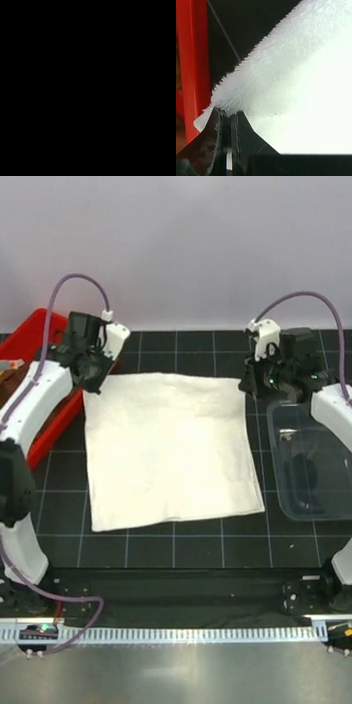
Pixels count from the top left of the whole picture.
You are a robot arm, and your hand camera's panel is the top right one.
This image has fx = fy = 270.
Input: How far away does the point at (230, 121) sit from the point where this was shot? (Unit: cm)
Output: 12.1 centimetres
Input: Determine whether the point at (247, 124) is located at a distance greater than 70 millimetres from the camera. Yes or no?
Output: yes
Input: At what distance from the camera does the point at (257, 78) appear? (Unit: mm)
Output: 145 millimetres
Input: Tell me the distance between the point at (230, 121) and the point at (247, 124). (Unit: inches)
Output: 0.4 inches
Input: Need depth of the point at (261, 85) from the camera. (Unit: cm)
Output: 14.9 centimetres
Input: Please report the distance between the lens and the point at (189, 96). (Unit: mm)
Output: 214 millimetres
